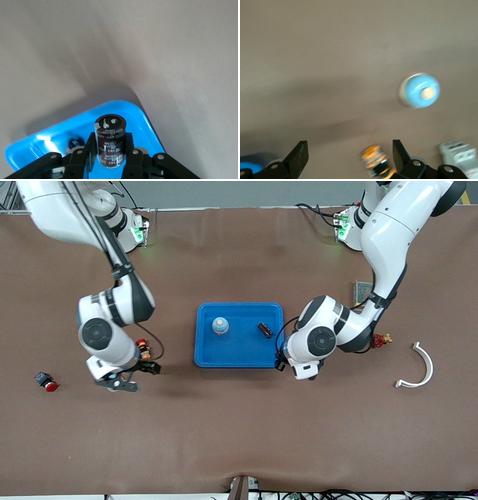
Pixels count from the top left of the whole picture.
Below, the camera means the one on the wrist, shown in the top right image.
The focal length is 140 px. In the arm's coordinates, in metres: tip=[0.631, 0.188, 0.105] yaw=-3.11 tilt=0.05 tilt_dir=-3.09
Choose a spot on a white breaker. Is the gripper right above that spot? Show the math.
White breaker: pixel (459, 151)
Spot straight below the gripper: (350, 115)
Gap right in the picture ~ 0.194 m
Gap up in the picture ~ -0.063 m
Picture right, in the arm's axes = (cos(yaw), sin(yaw)) = (cos(-3.11), sin(-3.11)) = (-1.000, -0.032)
Picture up, in the arm's axes = (-sin(yaw), cos(yaw)) = (0.032, -1.000)
Move = gap right * picture right + gap up * picture up = 0.194 * (-1.000, -0.032) + (-0.063) * (0.032, -1.000) = (-0.196, 0.057) m
Goal = tip + move = (0.631, 0.188) + (-0.196, 0.057) = (0.435, 0.245) m
Length of the move = sqrt((-0.196)**2 + 0.057**2) = 0.204 m
Lined up (within 0.02 m)? 0.204 >= 0.02, so no
